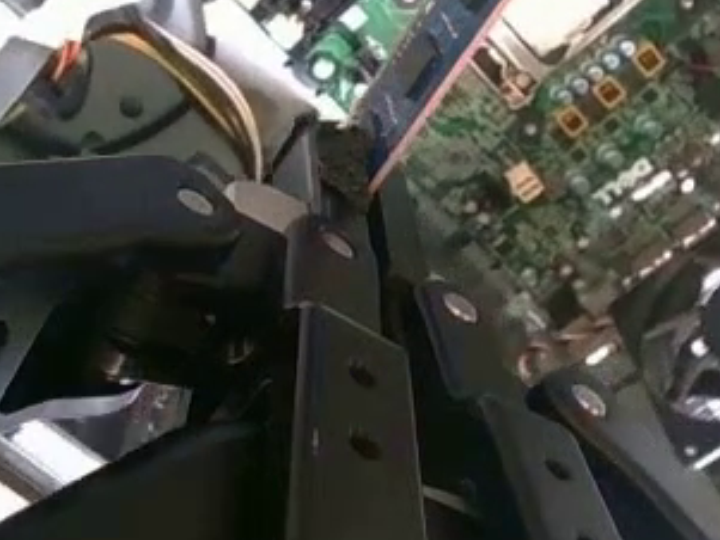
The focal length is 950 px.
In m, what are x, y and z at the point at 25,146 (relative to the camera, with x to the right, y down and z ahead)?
(-0.140, -0.051, 0.386)

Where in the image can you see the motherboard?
[687,41]

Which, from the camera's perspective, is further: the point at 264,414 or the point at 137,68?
the point at 137,68

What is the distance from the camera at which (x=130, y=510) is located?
0.073 m

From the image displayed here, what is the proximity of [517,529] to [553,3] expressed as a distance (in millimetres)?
303

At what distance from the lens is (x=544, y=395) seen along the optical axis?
0.373 feet

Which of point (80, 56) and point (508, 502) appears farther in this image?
point (80, 56)

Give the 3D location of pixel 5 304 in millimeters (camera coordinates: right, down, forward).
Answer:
(-34, 3, 88)

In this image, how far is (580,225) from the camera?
0.410m

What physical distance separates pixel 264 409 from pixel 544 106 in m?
0.311

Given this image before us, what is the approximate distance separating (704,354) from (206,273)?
0.255m

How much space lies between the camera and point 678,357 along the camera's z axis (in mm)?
332

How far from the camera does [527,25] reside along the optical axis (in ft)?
1.175

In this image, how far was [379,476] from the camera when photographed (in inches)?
3.14

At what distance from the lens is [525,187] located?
15.66 inches

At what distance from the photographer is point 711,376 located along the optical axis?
31.4 cm

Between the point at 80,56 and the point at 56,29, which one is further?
the point at 80,56

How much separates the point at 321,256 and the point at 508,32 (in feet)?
0.878
